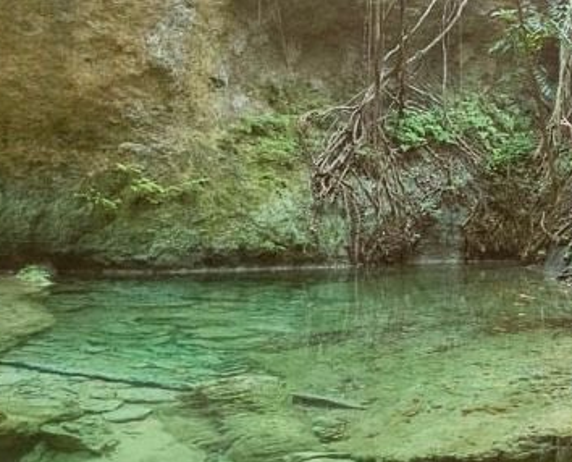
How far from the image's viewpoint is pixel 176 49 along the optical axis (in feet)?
34.8

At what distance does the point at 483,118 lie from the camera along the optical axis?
12401mm

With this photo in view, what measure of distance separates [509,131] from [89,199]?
18.8 ft

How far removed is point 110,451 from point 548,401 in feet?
6.49

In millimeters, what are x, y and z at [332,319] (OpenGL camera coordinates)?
(328, -643, -6925)

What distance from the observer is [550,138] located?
1159 centimetres

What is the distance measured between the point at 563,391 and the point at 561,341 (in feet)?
4.41

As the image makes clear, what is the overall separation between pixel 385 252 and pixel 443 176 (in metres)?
1.37

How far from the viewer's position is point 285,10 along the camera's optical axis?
469 inches

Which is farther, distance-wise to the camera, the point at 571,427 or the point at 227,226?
the point at 227,226

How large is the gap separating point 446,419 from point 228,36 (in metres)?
8.02

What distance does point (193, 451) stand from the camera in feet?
12.4

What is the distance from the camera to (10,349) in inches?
215

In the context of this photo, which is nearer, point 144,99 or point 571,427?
point 571,427

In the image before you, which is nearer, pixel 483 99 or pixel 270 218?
pixel 270 218

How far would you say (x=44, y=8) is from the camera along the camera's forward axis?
9.57m

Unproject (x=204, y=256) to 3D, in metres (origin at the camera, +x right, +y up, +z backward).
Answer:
(-0.89, -0.27, -10.13)

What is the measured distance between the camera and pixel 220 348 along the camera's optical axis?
5.76 m

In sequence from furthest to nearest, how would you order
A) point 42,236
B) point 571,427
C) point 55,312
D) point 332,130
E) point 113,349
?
point 332,130, point 42,236, point 55,312, point 113,349, point 571,427

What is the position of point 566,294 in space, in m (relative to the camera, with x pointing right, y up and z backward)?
(2.37, -0.54, -8.30)

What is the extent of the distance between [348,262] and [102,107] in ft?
10.8

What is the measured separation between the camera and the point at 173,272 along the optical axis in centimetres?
992

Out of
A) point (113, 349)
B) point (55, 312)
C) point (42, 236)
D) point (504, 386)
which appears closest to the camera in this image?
point (504, 386)
